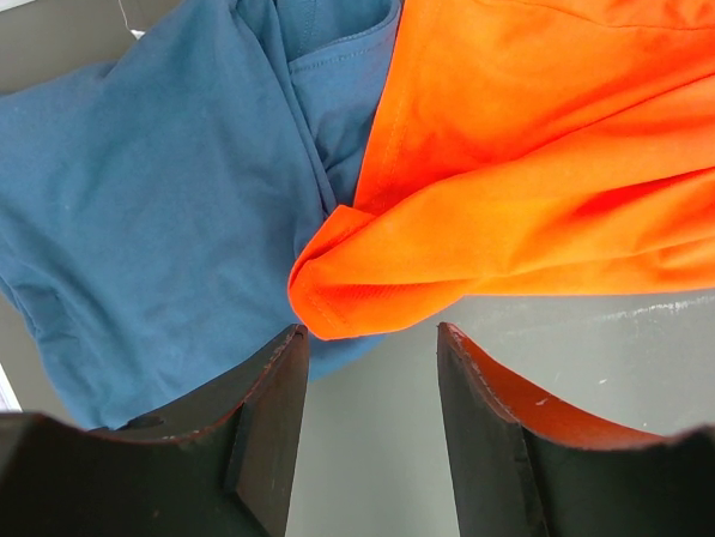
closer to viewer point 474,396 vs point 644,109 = Point 474,396
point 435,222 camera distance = 22.1 centimetres
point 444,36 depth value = 23.2 centimetres
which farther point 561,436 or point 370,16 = Point 370,16
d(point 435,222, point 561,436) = 16.5 centimetres
